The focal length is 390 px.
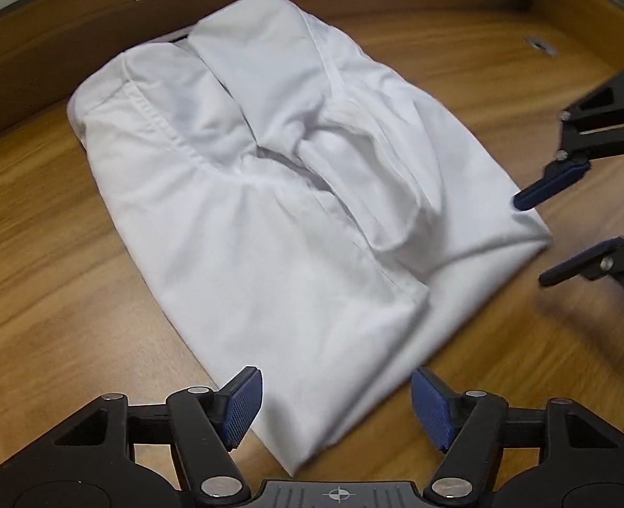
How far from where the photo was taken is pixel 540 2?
20.43 inches

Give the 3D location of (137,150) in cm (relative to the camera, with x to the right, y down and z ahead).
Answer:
(-11.8, -6.9, 23.8)

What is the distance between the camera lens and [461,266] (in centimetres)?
21.2

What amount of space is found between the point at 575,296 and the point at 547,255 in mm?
34

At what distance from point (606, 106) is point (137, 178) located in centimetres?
30.1

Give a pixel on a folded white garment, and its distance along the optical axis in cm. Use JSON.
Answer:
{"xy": [291, 208], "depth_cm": 20.8}

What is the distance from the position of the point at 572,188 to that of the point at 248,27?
12.06 inches

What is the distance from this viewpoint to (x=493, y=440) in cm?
6.9

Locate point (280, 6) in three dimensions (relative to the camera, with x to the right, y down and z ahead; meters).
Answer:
(-0.033, -0.224, 0.304)

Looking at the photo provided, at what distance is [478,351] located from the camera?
0.619 feet

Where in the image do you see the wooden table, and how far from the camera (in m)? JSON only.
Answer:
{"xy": [19, 250], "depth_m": 0.216}

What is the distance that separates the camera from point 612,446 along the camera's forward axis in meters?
0.06

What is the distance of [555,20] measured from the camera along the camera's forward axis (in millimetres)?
519

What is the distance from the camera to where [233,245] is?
201mm

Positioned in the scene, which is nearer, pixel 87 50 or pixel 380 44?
pixel 87 50

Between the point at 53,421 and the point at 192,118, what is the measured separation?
20.2 cm

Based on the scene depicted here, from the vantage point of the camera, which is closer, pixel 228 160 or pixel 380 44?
pixel 228 160

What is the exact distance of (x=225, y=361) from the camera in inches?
6.80

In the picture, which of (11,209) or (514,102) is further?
(514,102)
